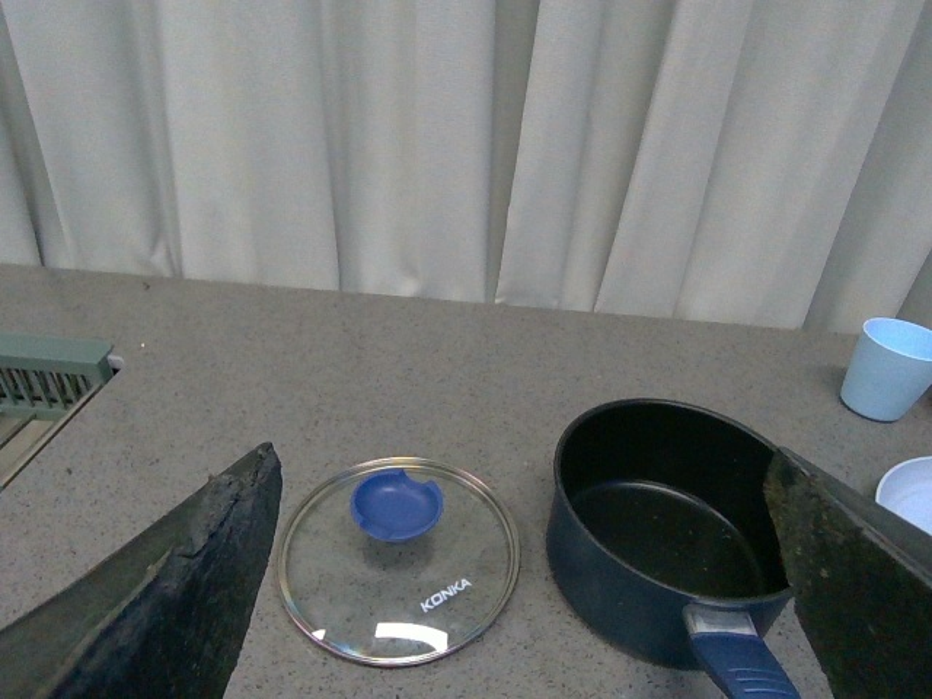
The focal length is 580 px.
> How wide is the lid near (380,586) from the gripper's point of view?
6.4 inches
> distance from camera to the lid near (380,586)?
15.2 inches
